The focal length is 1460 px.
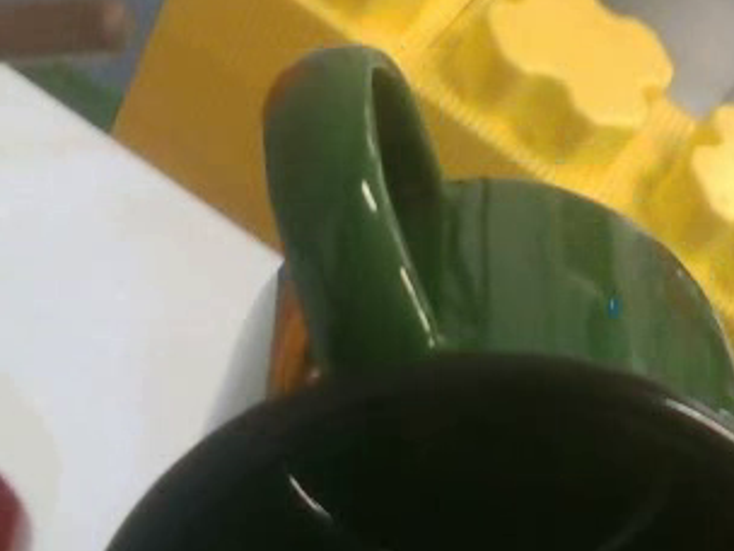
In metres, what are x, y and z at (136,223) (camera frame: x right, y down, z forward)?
(-0.093, -0.021, 0.607)

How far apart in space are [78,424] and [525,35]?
19.53 inches

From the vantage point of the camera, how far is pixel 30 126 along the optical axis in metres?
0.619

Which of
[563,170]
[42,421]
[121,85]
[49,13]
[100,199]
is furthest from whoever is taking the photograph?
[121,85]

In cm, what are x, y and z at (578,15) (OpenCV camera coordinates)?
(14.2, -17.6, 97.6)

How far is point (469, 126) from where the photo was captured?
3.042 feet

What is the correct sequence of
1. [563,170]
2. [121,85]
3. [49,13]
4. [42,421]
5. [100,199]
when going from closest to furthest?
[49,13], [42,421], [100,199], [563,170], [121,85]

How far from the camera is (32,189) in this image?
1.961 feet

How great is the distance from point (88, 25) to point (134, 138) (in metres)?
0.859

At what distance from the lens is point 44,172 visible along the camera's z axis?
1.988 ft

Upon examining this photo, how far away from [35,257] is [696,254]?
476 mm

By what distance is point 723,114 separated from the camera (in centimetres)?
97.1

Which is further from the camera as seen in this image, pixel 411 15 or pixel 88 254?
pixel 411 15

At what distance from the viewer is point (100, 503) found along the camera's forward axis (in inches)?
20.61

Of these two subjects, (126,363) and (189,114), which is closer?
(126,363)

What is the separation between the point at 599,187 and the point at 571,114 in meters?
0.052

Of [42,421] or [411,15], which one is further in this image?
[411,15]

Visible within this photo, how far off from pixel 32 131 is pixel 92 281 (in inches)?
3.05

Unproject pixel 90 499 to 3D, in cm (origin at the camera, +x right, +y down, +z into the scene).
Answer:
(-9.5, 7.8, 52.3)

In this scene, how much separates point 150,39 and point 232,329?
0.479 meters

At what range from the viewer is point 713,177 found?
0.919m

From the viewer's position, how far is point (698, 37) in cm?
233.2

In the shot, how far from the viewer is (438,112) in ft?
3.061
